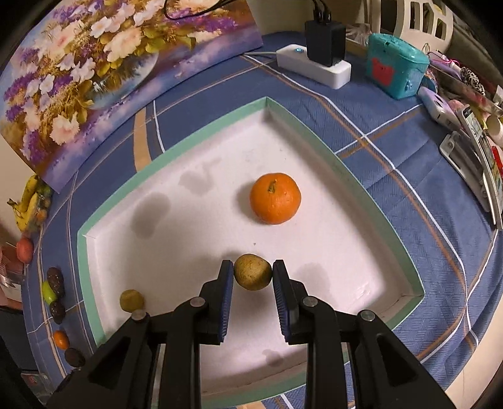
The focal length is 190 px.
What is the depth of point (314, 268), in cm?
14.0
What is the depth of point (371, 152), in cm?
16.2
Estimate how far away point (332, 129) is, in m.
0.180
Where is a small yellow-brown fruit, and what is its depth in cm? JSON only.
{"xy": [252, 272], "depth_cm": 11.8}
